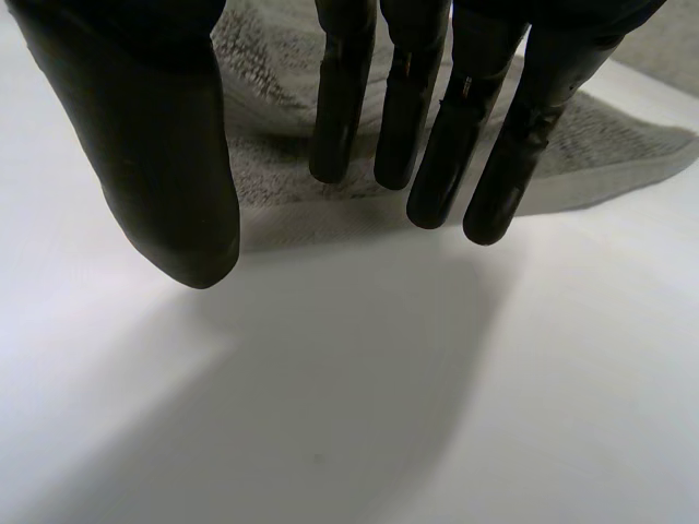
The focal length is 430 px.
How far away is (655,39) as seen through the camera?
57.9 centimetres

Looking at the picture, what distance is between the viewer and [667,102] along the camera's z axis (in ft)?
1.761

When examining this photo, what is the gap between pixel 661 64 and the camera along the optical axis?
587 mm
